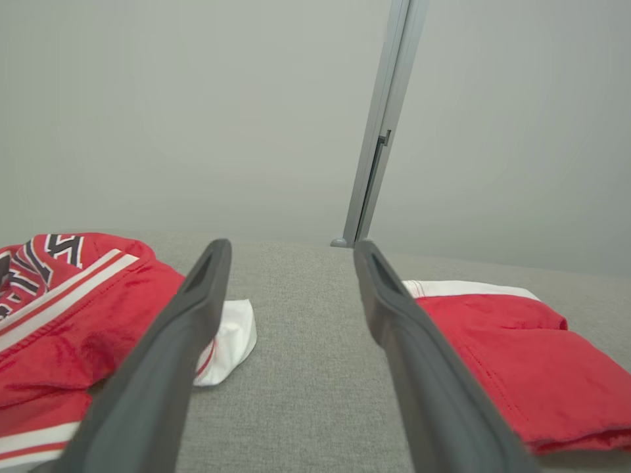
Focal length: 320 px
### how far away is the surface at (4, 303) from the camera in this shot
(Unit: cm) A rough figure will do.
21 cm.

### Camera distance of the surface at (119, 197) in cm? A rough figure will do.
72 cm.

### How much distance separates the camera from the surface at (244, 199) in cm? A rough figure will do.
73 cm.

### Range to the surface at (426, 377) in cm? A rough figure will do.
6 cm.

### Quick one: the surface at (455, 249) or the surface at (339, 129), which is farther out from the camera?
The surface at (455, 249).

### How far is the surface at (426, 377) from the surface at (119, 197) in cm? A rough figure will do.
82 cm.

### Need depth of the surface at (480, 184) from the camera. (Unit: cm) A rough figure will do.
76 cm.

